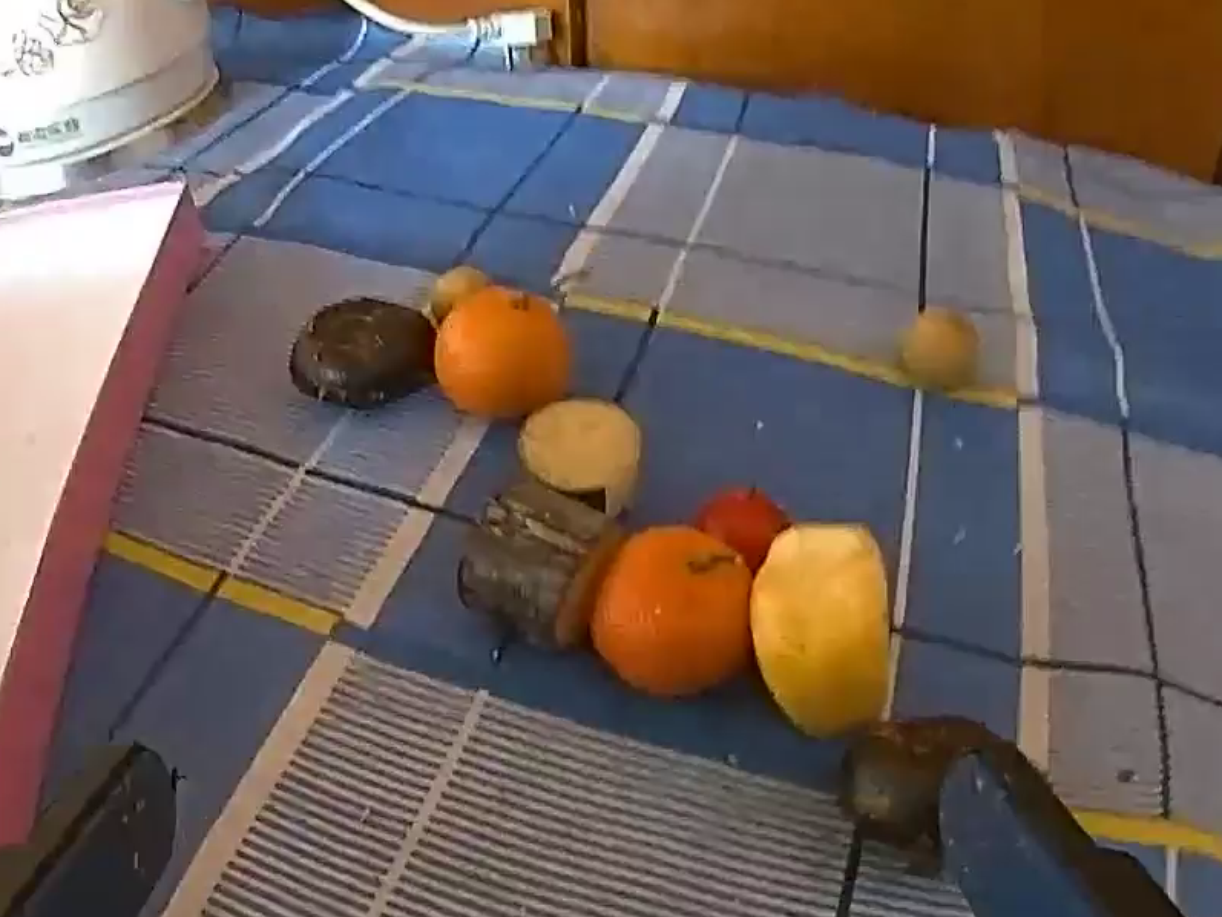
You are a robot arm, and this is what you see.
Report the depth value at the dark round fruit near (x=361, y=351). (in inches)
About 11.1 in.
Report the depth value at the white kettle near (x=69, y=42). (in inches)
About 14.8 in.
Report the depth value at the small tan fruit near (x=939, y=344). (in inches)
About 11.6 in.
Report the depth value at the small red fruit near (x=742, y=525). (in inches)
About 9.3 in.
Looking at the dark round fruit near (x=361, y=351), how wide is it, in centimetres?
Something like 4.4 cm.
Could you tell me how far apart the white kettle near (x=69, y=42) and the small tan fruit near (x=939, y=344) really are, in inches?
Around 16.0 in, point to point.
